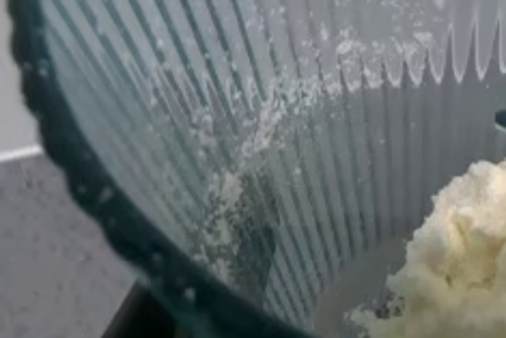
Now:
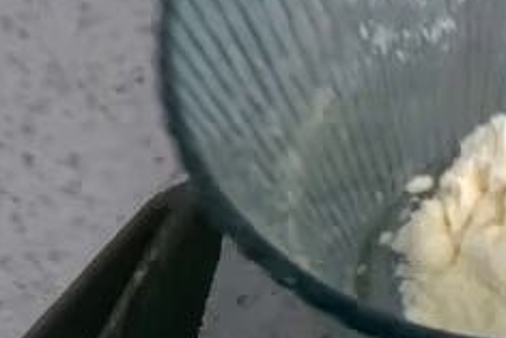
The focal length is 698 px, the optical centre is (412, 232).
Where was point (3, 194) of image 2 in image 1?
out of view
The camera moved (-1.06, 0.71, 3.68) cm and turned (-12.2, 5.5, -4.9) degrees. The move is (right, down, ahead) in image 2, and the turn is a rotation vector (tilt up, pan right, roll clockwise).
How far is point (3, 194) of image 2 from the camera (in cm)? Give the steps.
Match in image 1: out of view, so can't triangulate
Estimated depth ≈ 19.4 cm
